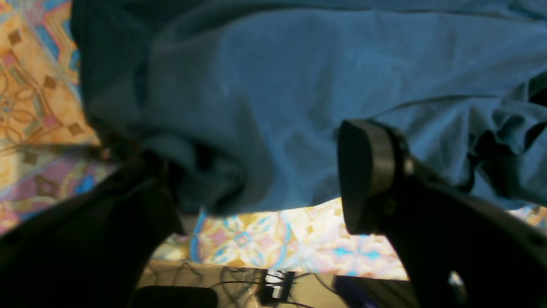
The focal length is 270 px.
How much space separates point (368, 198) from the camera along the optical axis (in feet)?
0.270

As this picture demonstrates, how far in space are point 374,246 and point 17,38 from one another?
0.334m

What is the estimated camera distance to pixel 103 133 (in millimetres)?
182

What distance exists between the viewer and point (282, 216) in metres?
0.241

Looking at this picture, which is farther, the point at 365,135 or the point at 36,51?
the point at 36,51

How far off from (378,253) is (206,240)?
0.177 meters

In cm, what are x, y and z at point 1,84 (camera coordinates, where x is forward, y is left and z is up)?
(17.7, 17.6, 4.5)

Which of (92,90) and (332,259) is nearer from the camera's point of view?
(92,90)

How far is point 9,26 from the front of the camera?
0.572ft

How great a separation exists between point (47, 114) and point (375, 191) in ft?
0.703

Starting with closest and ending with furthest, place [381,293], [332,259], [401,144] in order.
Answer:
1. [401,144]
2. [332,259]
3. [381,293]

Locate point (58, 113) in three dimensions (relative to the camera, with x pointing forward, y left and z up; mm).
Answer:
(187, 146, 27)

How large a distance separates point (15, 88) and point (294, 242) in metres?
0.235

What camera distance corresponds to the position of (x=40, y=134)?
7.29 inches

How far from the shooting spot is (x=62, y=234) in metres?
0.056

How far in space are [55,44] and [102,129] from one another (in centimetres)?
6.5

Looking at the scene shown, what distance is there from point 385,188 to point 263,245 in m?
0.175

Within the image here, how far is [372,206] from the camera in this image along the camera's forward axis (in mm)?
84

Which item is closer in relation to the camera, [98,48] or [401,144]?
[401,144]

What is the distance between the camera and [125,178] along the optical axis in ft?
0.248

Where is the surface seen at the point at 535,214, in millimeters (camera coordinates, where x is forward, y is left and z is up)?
(325, -331, -77)

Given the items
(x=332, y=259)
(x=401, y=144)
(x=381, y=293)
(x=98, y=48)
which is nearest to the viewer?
(x=401, y=144)

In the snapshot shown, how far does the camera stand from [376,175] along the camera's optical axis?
0.256 ft
